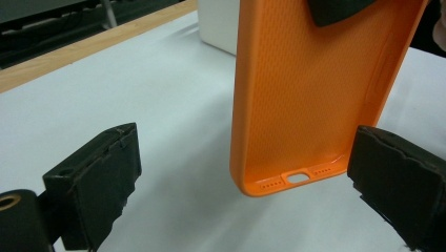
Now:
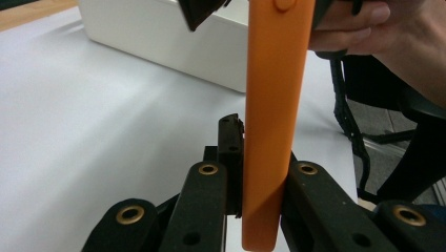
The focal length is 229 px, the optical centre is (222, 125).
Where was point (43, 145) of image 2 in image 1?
[162, 130]
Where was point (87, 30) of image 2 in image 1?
[201, 33]
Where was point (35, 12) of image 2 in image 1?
[162, 17]
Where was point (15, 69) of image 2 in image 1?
[146, 65]
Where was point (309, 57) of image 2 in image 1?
[440, 65]
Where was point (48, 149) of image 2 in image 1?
[165, 134]
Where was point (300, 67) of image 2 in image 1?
moved
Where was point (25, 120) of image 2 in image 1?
[151, 107]
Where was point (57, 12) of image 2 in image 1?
[177, 17]
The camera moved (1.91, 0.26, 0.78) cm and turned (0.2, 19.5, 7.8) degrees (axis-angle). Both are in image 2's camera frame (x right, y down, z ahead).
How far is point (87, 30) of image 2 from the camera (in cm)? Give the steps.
In image 1: (201, 33)
Lens distortion: small
With the camera's turn undone = (201, 33) rotated by (-0.2, -19.5, -7.8) degrees = (103, 34)
Parallax in x = 103 - 87 = 16 px
Pixels from centre = 103 - 222 = -119 px
Depth = (focal length × move right - pixels from centre × move ahead) / parallax = (229 × 1.91 - (-119) × 0.78) / 16 = (437.39 - (-92.82)) / 16 = 530.21 / 16 = 33.1 cm
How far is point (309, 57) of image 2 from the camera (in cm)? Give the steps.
In image 1: (440, 65)
Lens distortion: small
With the camera's turn undone = (440, 65) rotated by (-0.2, -19.5, -7.8) degrees = (317, 59)
Parallax in x = 317 - 309 = 8 px, too small to triangulate
Depth by eye ≈ 45.2 cm
